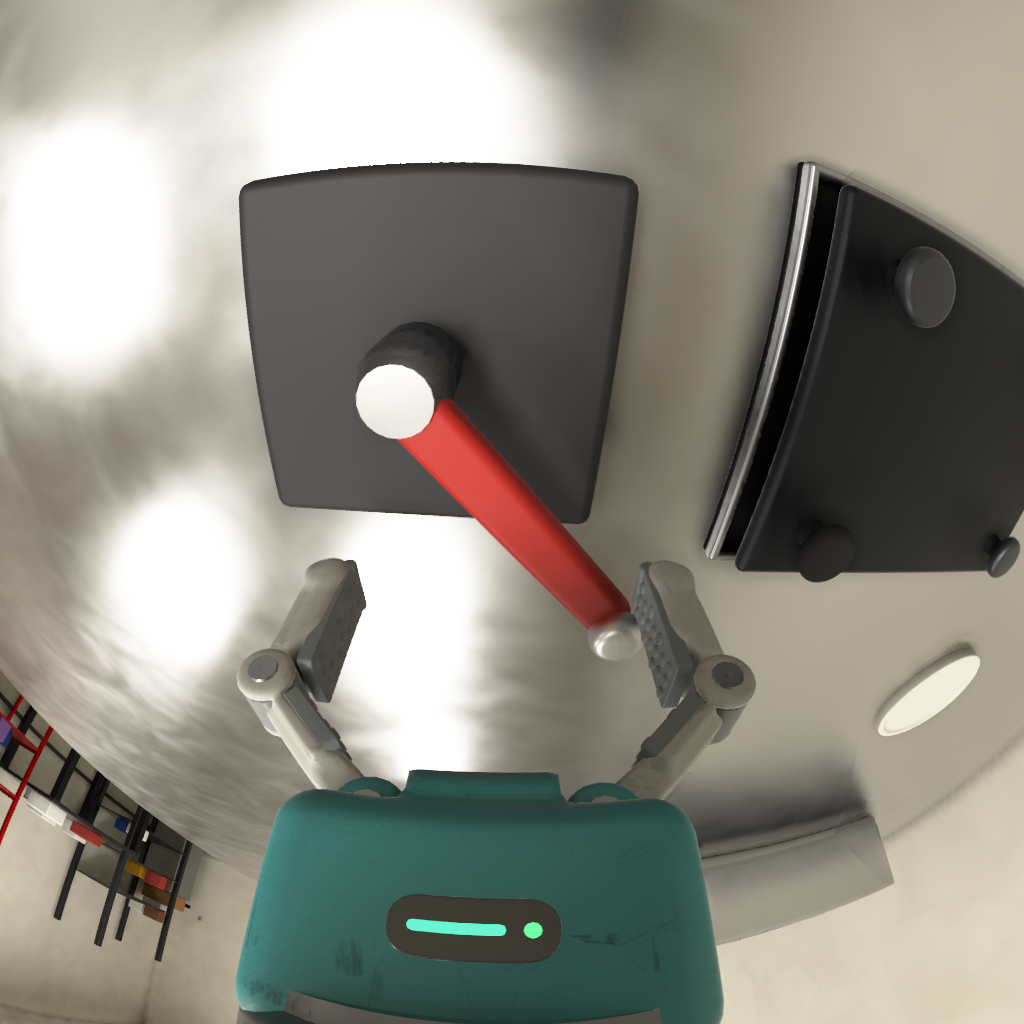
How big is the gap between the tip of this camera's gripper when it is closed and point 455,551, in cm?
6.0

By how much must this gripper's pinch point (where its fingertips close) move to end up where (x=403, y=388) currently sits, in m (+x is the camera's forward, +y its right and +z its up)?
(-0.030, -0.017, 0.042)

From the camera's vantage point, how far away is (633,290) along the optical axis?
0.121 m

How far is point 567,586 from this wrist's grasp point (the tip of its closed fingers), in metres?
0.018

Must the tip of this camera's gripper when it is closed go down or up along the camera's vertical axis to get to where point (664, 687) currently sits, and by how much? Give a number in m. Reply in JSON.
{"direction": "down", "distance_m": 0.019}

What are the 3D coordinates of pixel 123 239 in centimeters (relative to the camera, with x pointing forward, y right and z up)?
(10.3, -13.0, 9.1)

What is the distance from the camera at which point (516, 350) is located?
0.113m

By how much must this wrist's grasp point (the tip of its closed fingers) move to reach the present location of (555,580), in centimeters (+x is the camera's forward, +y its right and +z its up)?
(0.0, 1.5, 0.1)

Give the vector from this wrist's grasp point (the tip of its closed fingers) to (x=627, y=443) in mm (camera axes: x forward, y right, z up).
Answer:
(30, 41, 40)

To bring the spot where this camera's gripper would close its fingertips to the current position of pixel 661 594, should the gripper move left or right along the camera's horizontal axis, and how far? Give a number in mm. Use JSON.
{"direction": "right", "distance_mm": 38}

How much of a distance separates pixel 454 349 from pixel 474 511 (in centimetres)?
3.8

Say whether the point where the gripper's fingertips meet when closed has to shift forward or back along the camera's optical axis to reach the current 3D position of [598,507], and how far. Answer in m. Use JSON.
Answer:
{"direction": "forward", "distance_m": 0.045}

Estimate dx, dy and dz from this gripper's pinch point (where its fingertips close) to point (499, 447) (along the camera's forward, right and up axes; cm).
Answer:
(1.0, 0.0, 3.6)

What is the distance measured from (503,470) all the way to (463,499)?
0.011m

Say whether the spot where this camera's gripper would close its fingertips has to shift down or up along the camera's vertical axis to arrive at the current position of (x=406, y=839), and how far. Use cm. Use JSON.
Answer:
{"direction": "down", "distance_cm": 2.1}

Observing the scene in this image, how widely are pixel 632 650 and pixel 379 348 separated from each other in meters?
0.100

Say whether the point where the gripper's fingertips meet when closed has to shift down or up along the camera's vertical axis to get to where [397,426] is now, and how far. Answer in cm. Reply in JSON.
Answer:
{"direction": "up", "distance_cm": 3.5}

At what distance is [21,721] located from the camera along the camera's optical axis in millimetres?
2199

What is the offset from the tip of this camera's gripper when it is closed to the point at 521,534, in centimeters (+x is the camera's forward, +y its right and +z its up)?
(-0.9, 0.6, 1.3)

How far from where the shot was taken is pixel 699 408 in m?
0.141
